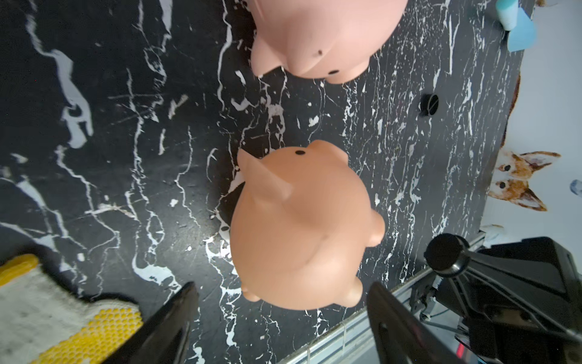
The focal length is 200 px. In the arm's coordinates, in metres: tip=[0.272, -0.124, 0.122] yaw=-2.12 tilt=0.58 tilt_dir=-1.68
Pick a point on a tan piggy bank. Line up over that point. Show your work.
Tan piggy bank: at (299, 227)
Where the gripper would land: (254, 253)
Error right in the image ≈ 0.021 m
Error up in the image ≈ 0.019 m
Image right, in the arm's axes = (cos(yaw), sin(yaw)) = (cos(-2.12), sin(-2.12)) = (-0.522, -0.853)
Image up, in the arm's axes = (-sin(yaw), cos(yaw)) = (0.853, -0.522)
Move = error right × image right + error up × image up = 0.021 × (-0.522, -0.853) + 0.019 × (0.853, -0.522) = (0.005, -0.028) m
New position = tip + move = (0.272, -0.124) + (0.005, -0.028) = (0.277, -0.152) m
Length of the move = √(0.005² + (-0.028)²) = 0.028 m
Lined up to begin with (within 0.02 m)? 0.028 ≥ 0.02, so no
